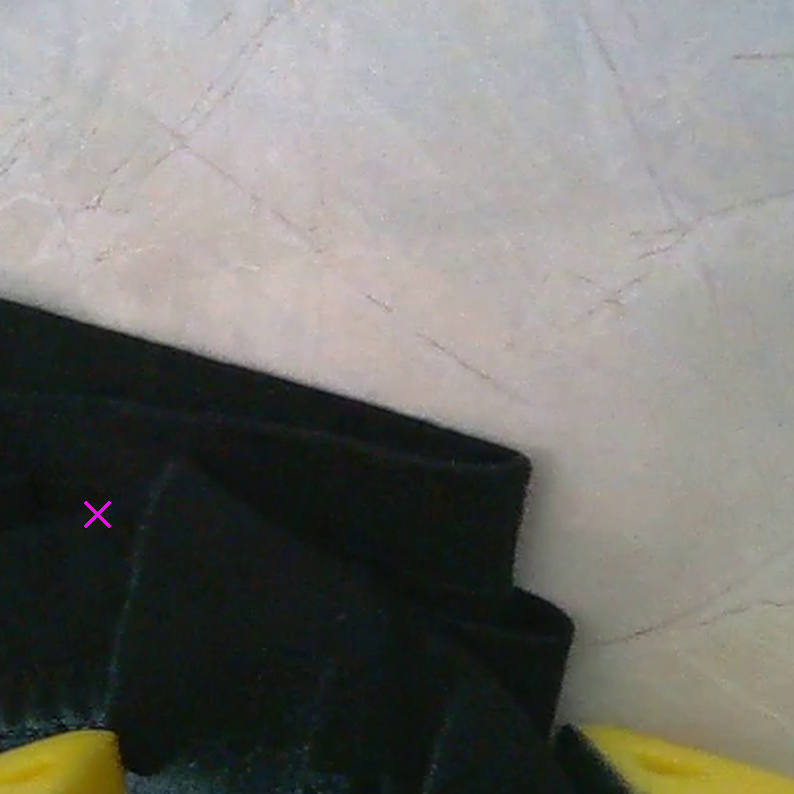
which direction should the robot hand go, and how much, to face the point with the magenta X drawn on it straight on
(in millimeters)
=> left: 37 millimetres and up: 14 millimetres
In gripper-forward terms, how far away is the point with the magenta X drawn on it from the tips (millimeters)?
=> 38 millimetres
